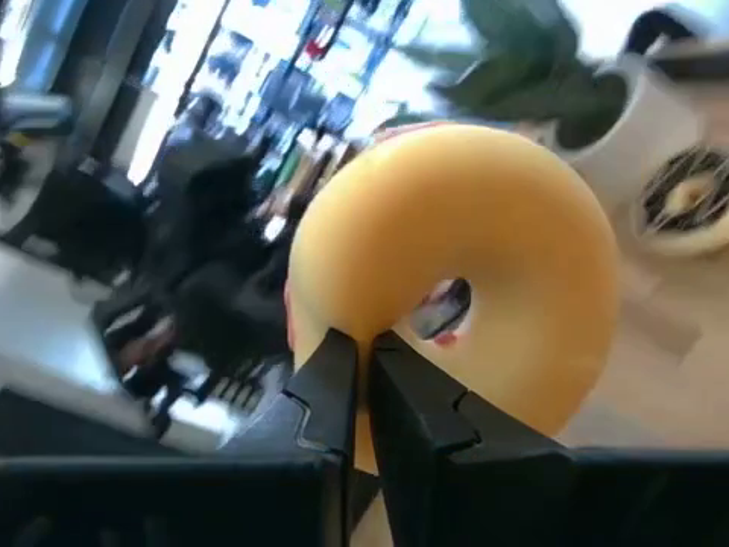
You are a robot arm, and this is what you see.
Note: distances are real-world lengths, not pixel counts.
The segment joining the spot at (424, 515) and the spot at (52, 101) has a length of 433.9 cm.
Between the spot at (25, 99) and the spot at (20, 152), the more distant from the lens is the spot at (25, 99).
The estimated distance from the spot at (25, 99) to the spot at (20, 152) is 375.7 cm.
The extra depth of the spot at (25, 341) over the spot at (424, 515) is 352.2 cm.
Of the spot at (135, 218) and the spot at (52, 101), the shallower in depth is the spot at (135, 218).
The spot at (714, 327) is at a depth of 34.2 cm.
